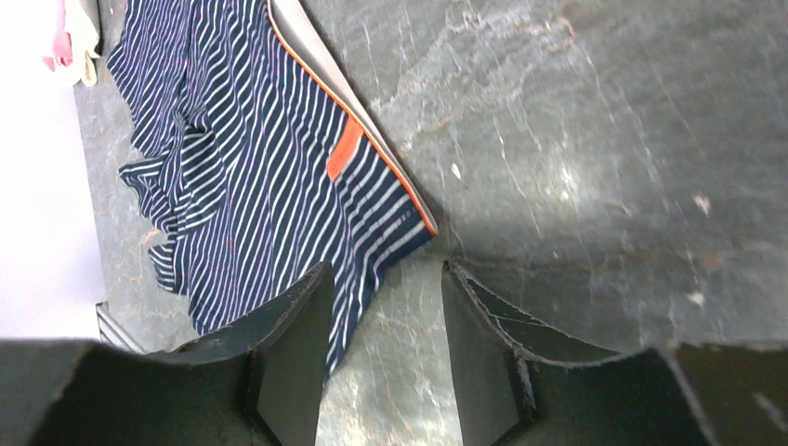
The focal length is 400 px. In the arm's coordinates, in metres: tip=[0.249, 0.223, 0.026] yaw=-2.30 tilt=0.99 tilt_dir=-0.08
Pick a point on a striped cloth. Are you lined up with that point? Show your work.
Striped cloth: pixel (242, 125)
Where the gripper would land if it went straight down: (419, 260)
Error right in the picture ~ -0.132 m
Error up in the picture ~ 0.061 m
Picture right, in the arm's axes = (cos(yaw), sin(yaw)) = (cos(-2.30), sin(-2.30)) = (-0.666, -0.746)
Picture up, in the arm's axes = (-sin(yaw), cos(yaw)) = (0.746, -0.666)
Move = error right * picture right + error up * picture up = -0.132 * (-0.666, -0.746) + 0.061 * (0.746, -0.666) = (0.133, 0.058) m
Target = tip + move = (0.249, 0.223) + (0.133, 0.058) = (0.382, 0.281) m
Distance to move = sqrt(0.133**2 + 0.058**2) = 0.145 m
Lined up (within 0.02 m)? 0.145 >= 0.02, so no
